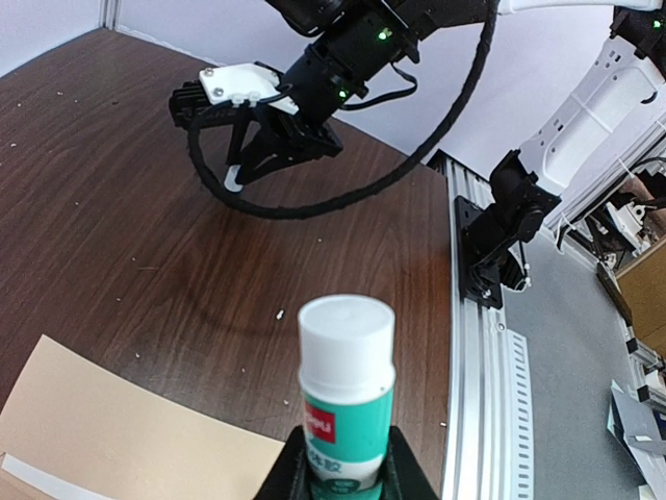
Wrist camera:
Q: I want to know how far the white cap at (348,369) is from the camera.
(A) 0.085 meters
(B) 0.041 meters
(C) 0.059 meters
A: C
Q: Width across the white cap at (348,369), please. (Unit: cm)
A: 1.7 centimeters.
